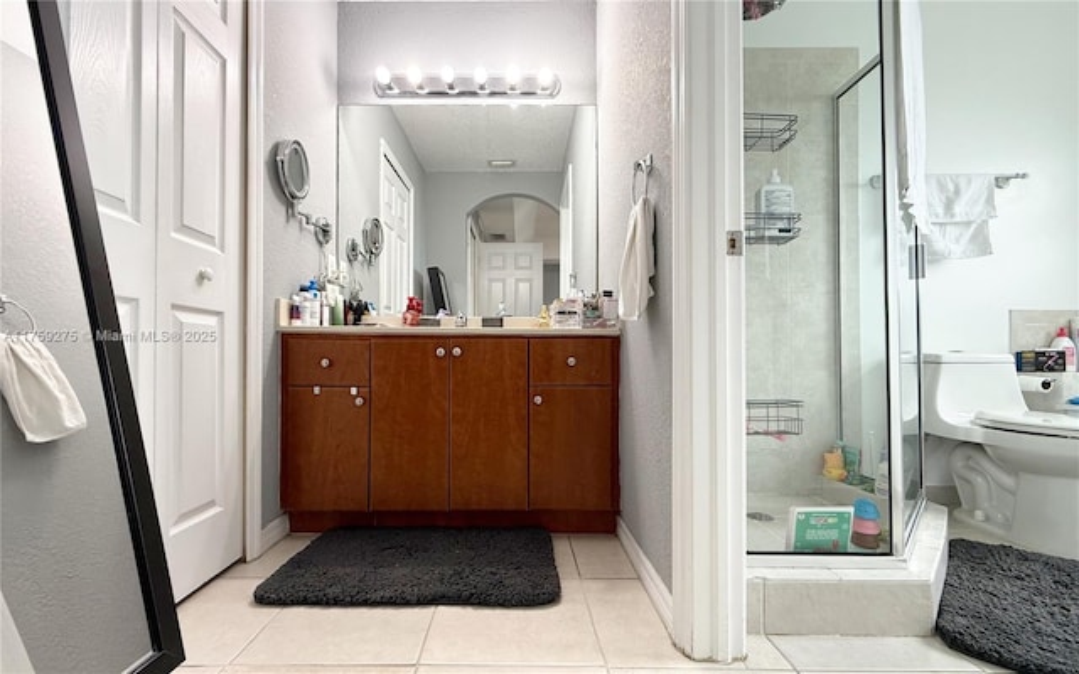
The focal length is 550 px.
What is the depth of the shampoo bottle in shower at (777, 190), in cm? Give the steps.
Endpoints: (775, 169), (775, 215)
Actual size ~ 16.3 cm
Apparent size = 215 - 169 = 46 px
Depth = focal length * actual size / apparent size = 550 * 16.3 / 46 = 194.9 cm
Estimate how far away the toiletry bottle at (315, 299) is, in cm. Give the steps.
Endpoints: (313, 278), (315, 326)
Actual size ~ 19.5 cm
Apparent size = sqrt((315 - 313)**2 + (326 - 278)**2) = 48 px
Depth = focal length * actual size / apparent size = 550 * 19.5 / 48 = 223.4 cm
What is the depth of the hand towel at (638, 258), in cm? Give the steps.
Endpoints: (642, 196), (633, 320)
Actual size ~ 36.7 cm
Apparent size = sqrt((642 - 633)**2 + (320 - 196)**2) = 124 px
Depth = focal length * actual size / apparent size = 550 * 36.7 / 124 = 162.8 cm
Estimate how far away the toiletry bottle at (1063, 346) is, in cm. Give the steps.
Endpoints: (1056, 331), (1078, 370)
Actual size ~ 20.0 cm
Apparent size = sqrt((1078 - 1056)**2 + (370 - 331)**2) = 45 px
Depth = focal length * actual size / apparent size = 550 * 20.0 / 45 = 244.4 cm
